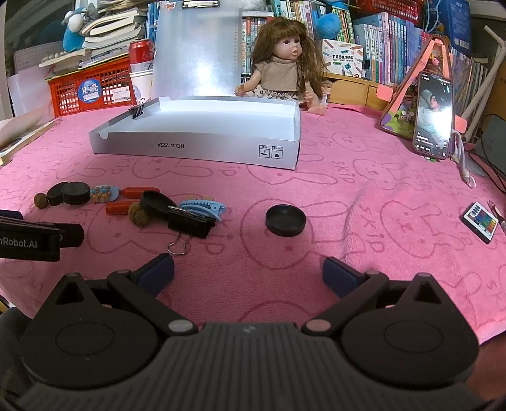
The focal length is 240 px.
### If the two vertical halves of the frame changed places, would the phone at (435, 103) be found to the left of the centre line?
Yes

### Should I advise someone starting from the phone to search to the right in the image for the black metal binder clip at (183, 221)?
No

### Sweeping your gaze down the frame from its upper edge, which would you notice first, the black round cap at (285, 220) or the phone?
The phone

### Is the pink rabbit-print cloth at (380, 207) farther from the right or left edge of the photo?
Left

### If this were one lens of a stereo pair, which would show the smaller disparity between left and right images: the phone or the black metal binder clip?
The phone

